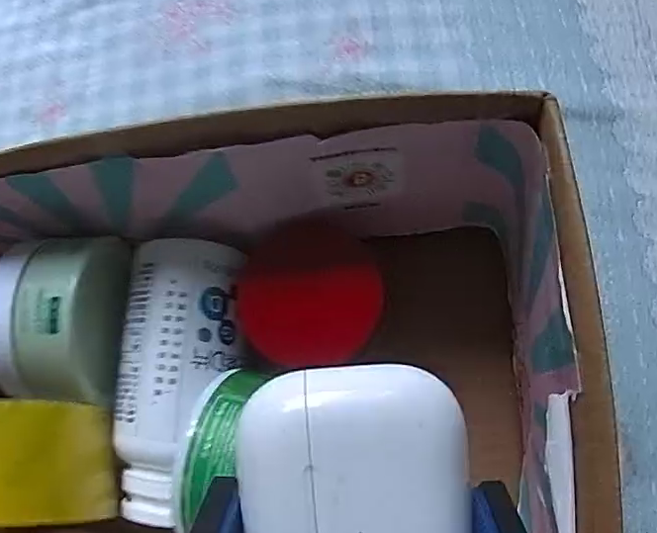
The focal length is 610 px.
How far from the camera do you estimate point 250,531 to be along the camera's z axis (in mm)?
101

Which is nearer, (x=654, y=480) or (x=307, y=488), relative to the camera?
(x=307, y=488)

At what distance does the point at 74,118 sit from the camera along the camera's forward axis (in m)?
0.317

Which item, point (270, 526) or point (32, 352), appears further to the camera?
point (32, 352)

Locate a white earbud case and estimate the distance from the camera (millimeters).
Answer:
(358, 510), 99 millimeters

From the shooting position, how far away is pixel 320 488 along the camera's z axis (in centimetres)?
10.1

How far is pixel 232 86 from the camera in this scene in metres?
0.305

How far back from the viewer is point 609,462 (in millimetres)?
141

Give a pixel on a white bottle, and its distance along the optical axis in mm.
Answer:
[176,350], 220 mm

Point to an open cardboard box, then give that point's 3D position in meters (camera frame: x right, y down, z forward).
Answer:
(591,361), at (0.070, 0.024, 0.149)

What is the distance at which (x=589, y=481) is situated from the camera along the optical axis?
146 millimetres

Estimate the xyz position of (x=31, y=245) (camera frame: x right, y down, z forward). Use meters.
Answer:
(-0.123, -0.011, 0.231)

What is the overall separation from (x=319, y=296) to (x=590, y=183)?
0.143 metres

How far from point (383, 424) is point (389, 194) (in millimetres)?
137

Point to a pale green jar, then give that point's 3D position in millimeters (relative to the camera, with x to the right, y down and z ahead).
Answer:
(52, 312), at (-103, 15, 211)

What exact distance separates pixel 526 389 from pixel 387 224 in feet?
0.288

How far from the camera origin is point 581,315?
154 mm

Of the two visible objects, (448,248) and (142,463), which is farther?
(448,248)

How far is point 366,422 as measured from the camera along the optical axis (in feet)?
0.338

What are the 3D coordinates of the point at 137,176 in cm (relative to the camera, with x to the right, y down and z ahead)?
(-6.7, -3.3, 20.6)

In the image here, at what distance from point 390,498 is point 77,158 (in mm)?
160

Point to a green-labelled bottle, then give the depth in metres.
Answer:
[211,449], 0.191 metres

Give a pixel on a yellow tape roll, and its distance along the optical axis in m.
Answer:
(2, 460), 0.190 m
